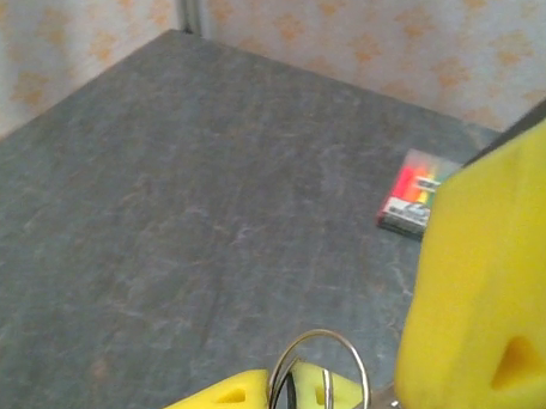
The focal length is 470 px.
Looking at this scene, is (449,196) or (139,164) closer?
(449,196)

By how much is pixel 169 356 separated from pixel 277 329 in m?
0.105

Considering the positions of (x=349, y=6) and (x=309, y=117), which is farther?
(x=349, y=6)

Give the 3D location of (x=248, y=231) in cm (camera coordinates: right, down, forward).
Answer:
(-2.8, 3.1, 54.3)

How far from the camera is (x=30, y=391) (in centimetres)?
40.9

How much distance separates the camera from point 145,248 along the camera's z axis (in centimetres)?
52.2

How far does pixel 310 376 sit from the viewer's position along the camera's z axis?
0.275 feet

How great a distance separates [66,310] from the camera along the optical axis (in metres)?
0.466

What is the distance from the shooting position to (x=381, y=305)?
0.478 metres

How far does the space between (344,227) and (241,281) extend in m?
0.140

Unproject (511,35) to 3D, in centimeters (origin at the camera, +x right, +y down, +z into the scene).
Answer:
(33.2, -23.5, 65.0)

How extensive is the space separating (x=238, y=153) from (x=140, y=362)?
0.308m

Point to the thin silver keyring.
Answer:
(316, 376)

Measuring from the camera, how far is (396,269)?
509mm

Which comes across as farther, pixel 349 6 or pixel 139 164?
pixel 349 6

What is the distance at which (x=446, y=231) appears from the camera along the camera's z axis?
0.060m

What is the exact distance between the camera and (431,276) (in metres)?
0.061

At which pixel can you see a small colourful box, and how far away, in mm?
[418, 193], 566 mm

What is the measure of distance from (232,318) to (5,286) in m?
0.238
